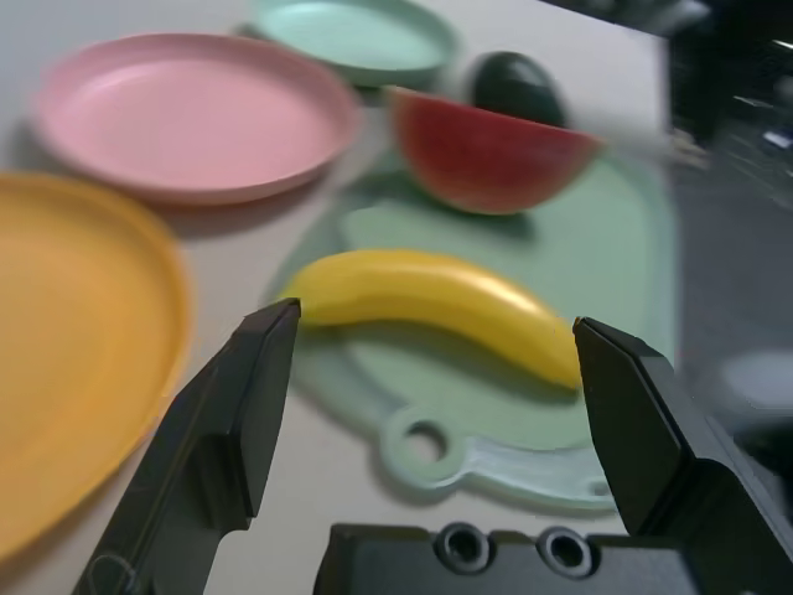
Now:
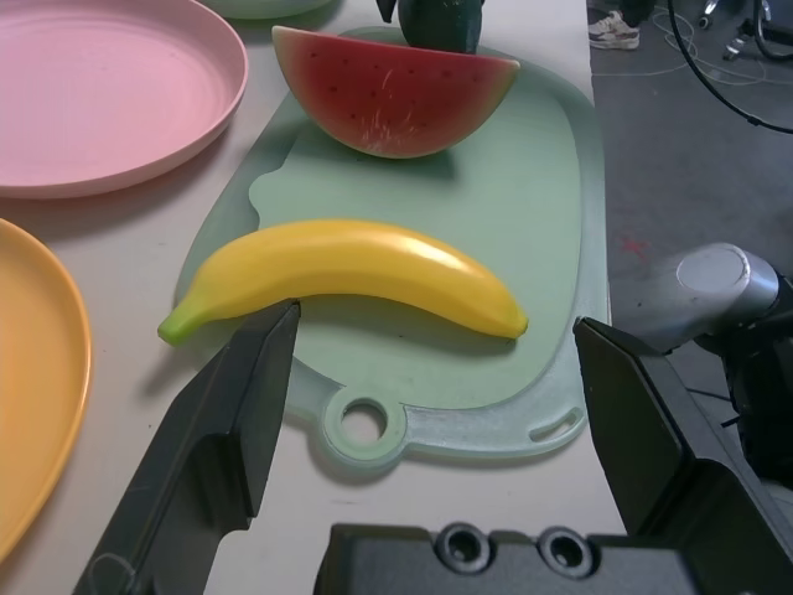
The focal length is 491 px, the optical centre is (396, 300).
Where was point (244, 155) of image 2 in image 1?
[338, 194]
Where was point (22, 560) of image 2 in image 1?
[93, 513]
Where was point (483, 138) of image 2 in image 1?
[560, 207]
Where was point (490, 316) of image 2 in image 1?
[558, 362]
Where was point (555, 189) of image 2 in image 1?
[628, 260]
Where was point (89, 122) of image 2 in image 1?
[212, 150]
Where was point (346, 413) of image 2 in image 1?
[410, 432]
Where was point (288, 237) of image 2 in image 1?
[376, 260]
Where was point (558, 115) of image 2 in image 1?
[633, 196]
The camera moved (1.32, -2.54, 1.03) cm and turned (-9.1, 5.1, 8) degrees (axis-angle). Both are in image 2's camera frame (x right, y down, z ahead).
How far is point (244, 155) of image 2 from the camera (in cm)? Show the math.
Match in image 1: (338, 194)
Lens distortion: small
Corrected for the turn = (338, 194) rotated by (9.1, -5.1, -8) degrees = (268, 120)
Parallax in y = 120 − 155 = -35 px
Pixels from centre = 120 − 300 = -180 px
Depth = (focal length × move down − pixels from centre × move ahead) / parallax = (491 × (-2.54) − (-180) × 1.03) / (-35) = (-1247.14 − (-185.4)) / (-35) = -1061.74 / (-35) = 30.3 cm
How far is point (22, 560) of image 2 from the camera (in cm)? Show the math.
Match in image 1: (93, 513)
Lens distortion: small
Corrected for the turn = (93, 513) rotated by (9.1, -5.1, -8) degrees = (79, 477)
Parallax in y = 477 − 560 = -83 px
Pixels from centre = 477 − 300 = 177 px
Depth = (focal length × move down − pixels from centre × move ahead) / parallax = (491 × (-2.54) − 177 × 1.03) / (-83) = (-1247.14 − 182.31) / (-83) = -1429.45 / (-83) = 17.2 cm
